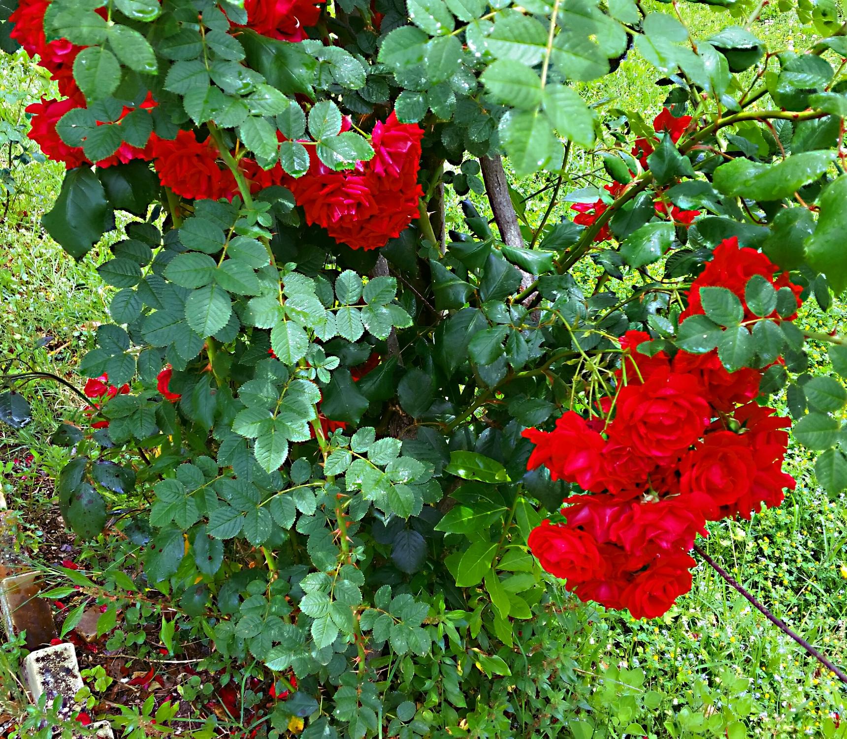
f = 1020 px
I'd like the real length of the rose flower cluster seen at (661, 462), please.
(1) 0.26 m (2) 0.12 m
(1)
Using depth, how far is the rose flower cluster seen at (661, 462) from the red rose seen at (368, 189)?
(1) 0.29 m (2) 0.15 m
(1)
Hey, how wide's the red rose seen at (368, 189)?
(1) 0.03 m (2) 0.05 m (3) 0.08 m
(3)
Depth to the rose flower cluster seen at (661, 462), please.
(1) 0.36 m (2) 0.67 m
(2)
